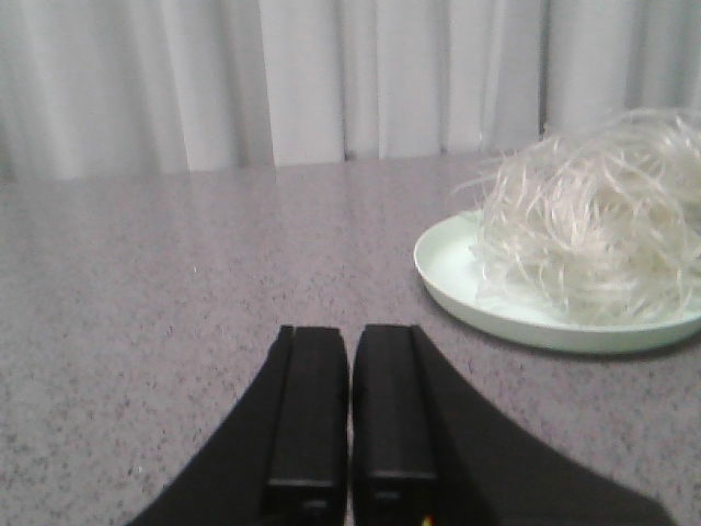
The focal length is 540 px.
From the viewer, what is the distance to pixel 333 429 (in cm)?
8.1

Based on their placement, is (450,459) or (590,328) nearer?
(450,459)

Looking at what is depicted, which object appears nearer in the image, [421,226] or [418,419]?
[418,419]

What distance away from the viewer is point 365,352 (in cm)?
10.5

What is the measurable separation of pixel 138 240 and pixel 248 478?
449 millimetres

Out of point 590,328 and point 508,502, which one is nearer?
point 508,502

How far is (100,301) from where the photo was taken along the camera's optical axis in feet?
1.211

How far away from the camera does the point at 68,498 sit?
21.0 cm

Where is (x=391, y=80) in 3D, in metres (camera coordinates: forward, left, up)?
(0.669, -0.050, 0.196)

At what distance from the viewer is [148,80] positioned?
689 mm

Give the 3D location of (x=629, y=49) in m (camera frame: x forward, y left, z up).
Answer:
(0.662, -0.339, 0.231)

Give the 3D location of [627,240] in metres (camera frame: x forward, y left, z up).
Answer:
(0.284, -0.145, -0.001)

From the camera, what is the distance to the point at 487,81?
67.3 centimetres

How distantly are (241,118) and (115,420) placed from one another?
52.2 centimetres

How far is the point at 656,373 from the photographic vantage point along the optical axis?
0.260 metres

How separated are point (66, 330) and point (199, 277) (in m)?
0.093

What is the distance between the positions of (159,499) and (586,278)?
266 millimetres

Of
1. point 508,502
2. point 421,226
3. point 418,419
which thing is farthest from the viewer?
point 421,226

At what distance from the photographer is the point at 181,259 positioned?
0.432 metres

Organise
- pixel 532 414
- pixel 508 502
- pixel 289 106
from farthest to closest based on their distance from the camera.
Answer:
pixel 289 106 → pixel 532 414 → pixel 508 502

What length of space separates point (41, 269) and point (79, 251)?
0.037 meters

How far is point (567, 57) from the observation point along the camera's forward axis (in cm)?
67.2

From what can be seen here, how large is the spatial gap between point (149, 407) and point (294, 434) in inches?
8.16
